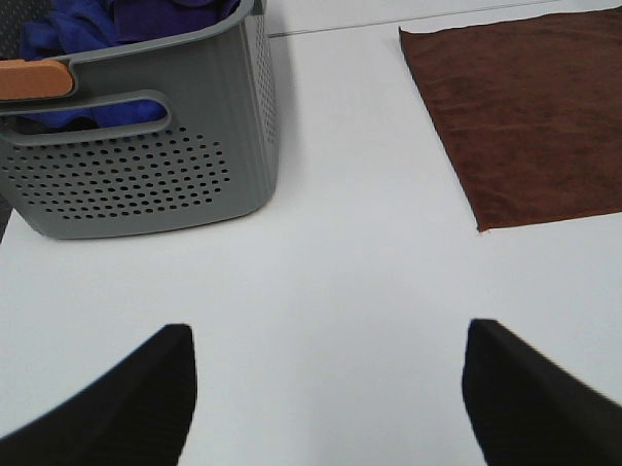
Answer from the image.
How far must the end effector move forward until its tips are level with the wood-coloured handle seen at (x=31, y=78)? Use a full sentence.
For the fingertips to be even with the wood-coloured handle seen at (x=31, y=78), the arm must advance 23.7 cm.
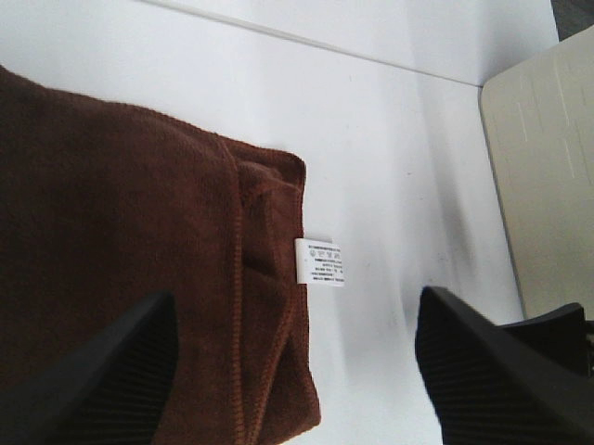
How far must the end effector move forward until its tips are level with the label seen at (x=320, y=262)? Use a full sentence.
For the fingertips to be even with the label seen at (x=320, y=262), the arm must advance 12.9 cm.
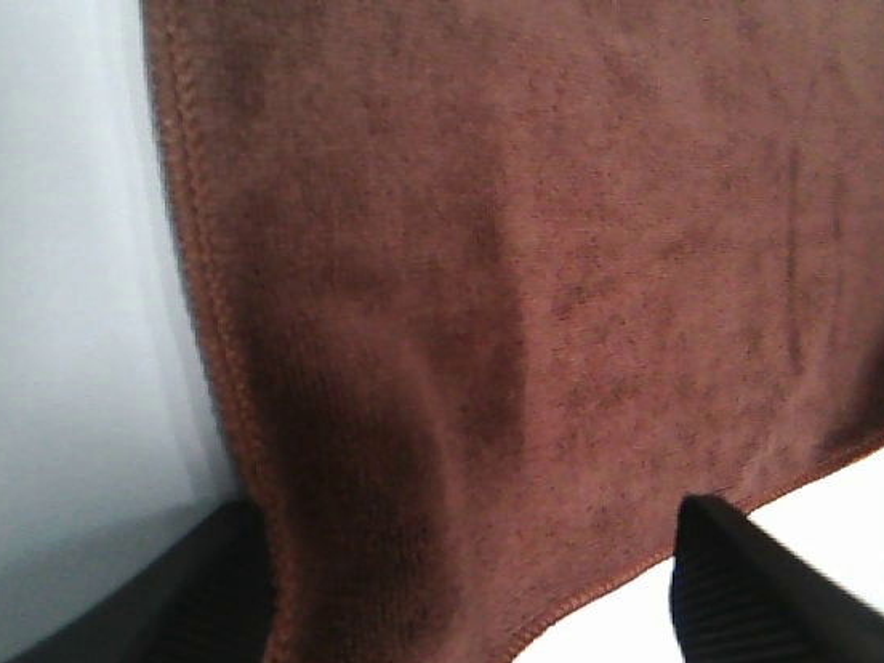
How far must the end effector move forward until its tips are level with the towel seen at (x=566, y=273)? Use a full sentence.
For the fingertips to be even with the towel seen at (x=566, y=273), the arm must advance 6.0 cm.
